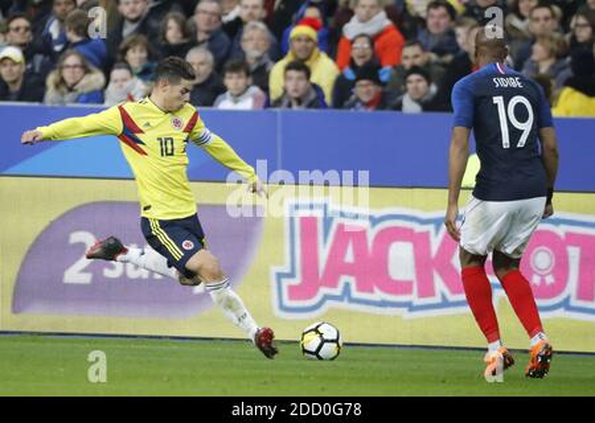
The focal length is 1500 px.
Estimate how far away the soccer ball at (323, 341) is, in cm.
1101.6
